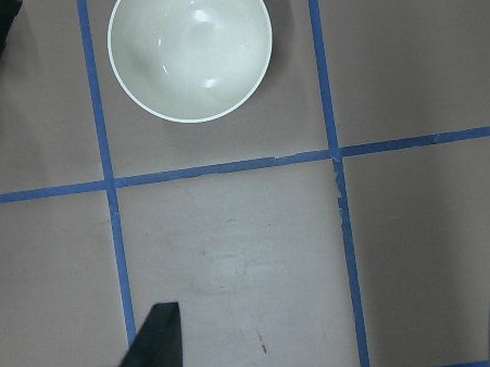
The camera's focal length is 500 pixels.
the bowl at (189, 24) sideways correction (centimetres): left by 12.1
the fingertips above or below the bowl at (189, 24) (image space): below
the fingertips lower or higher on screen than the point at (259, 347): higher
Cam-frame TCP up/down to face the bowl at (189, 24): up
